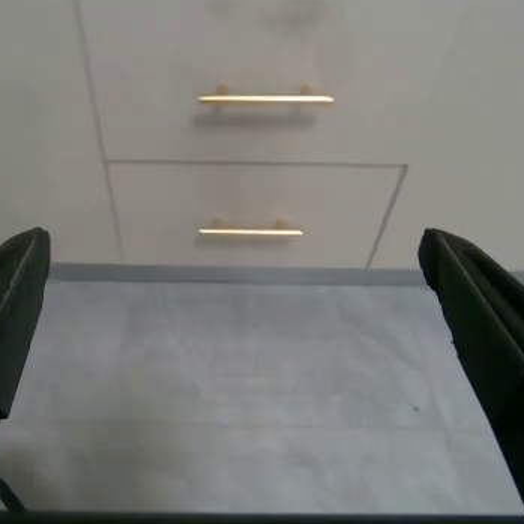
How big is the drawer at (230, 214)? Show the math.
Actual span ≈ 40.7 cm
Edges: (118, 212), (384, 217)
Span in the image = sqrt((384 - 118)^2 + (217 - 212)^2) = 266 px
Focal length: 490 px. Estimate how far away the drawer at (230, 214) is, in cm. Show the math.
Distance from the camera = focal length * actual span / span in the image = 490 * 40.7 / 266 = 75.0 cm
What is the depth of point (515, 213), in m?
0.749
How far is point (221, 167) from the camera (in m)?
0.680
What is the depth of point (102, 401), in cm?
72.8
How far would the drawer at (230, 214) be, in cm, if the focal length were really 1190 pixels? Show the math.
Distance from the camera = focal length * actual span / span in the image = 1190 * 40.7 / 266 = 182.1 cm
